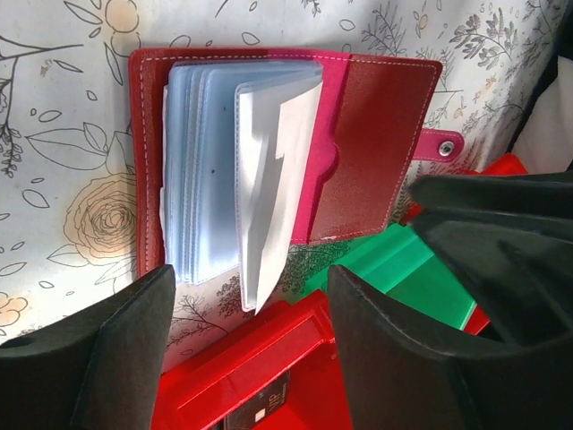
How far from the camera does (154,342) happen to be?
0.375ft

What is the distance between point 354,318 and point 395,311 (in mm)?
17

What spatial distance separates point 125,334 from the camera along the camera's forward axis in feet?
0.293

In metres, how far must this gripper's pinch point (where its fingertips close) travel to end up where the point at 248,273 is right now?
0.010

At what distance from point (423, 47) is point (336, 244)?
135mm

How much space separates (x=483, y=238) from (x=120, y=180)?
14.9cm

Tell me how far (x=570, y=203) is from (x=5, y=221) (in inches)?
9.11

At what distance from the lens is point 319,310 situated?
0.746ft

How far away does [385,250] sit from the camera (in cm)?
26.4

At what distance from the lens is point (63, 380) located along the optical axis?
6.0cm

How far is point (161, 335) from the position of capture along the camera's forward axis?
4.82 inches

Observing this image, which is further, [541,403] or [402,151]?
[402,151]

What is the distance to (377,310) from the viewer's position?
96 mm

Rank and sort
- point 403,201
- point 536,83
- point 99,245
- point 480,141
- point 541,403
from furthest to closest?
1. point 536,83
2. point 480,141
3. point 403,201
4. point 99,245
5. point 541,403

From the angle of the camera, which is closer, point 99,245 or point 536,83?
point 99,245

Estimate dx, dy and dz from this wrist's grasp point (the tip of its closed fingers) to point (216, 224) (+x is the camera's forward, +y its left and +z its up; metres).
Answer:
(0.010, 0.016, 0.016)

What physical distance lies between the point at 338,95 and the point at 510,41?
207 millimetres

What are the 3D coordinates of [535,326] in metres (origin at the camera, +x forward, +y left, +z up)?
(0.177, -0.110, -0.049)

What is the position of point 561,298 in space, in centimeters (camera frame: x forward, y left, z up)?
(16.6, -11.3, -3.5)

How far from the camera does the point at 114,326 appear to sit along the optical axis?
0.271 ft

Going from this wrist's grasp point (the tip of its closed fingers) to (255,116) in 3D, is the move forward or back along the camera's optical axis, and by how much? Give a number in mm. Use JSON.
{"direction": "back", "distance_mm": 19}

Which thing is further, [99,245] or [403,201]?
[403,201]

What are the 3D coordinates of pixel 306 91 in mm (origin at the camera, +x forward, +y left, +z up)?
(150, -7, 48)

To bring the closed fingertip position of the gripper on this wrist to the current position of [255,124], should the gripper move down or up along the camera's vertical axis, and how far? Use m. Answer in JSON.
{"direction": "up", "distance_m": 0.051}

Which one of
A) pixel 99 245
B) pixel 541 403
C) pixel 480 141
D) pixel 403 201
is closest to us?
pixel 541 403

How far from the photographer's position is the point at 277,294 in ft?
0.844

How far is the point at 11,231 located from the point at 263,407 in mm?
217
